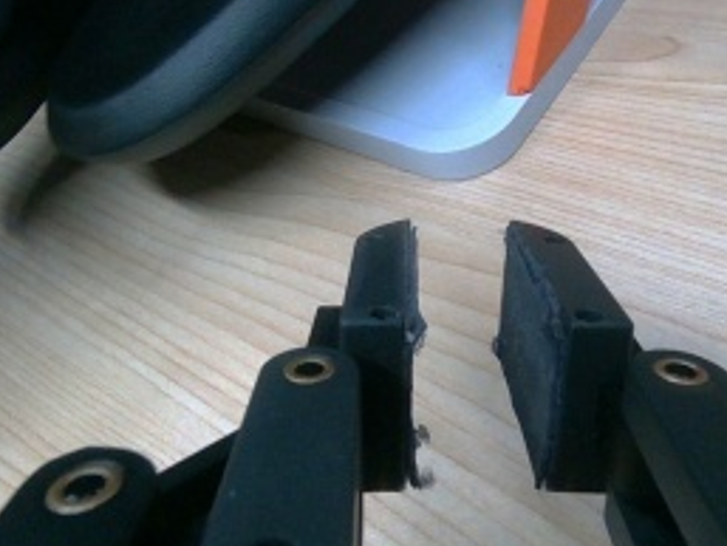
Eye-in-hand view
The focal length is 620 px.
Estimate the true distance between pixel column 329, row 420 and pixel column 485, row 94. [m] Estimated: 0.148 meters.
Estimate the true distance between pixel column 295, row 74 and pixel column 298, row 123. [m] Estimated: 0.023 meters.
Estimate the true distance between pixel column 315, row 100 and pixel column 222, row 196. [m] Estimated: 0.046 meters.
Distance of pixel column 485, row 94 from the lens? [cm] Close to 18.7 centimeters.
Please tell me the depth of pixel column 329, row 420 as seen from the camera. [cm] I'd estimate 6.3 centimeters.
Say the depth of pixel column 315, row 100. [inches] It's about 8.3 inches away.
